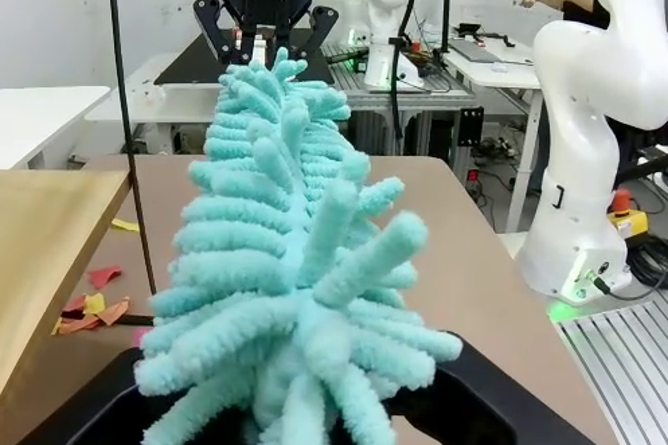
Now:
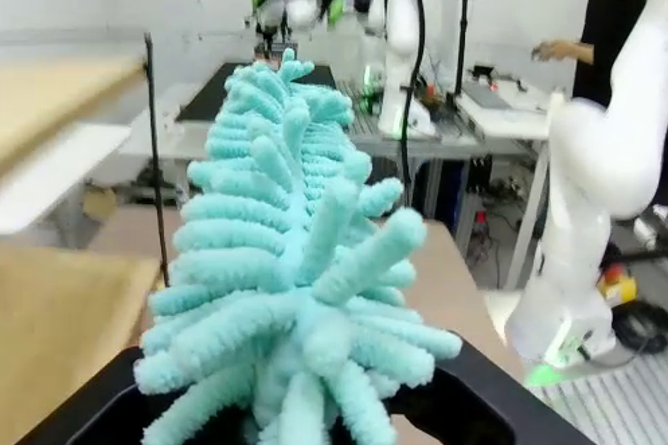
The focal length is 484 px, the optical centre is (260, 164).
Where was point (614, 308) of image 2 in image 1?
[628, 240]
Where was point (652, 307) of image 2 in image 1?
[664, 242]
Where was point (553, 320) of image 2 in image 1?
[567, 251]
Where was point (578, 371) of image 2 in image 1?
[596, 306]
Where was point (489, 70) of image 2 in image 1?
[476, 27]
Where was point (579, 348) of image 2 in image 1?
[596, 281]
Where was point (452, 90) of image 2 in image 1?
[438, 46]
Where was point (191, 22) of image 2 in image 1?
out of view
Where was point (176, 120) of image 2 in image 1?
[157, 84]
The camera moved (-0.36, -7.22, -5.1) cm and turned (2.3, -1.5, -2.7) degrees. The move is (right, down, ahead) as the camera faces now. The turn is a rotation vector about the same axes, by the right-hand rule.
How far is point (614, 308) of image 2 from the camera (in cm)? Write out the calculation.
In image 1: (628, 240)
Lens distortion: too large to triangulate
Estimated depth ≈ 70.0 cm
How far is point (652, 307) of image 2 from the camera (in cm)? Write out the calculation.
In image 1: (664, 242)
Lens distortion: too large to triangulate
Estimated depth ≈ 70.8 cm
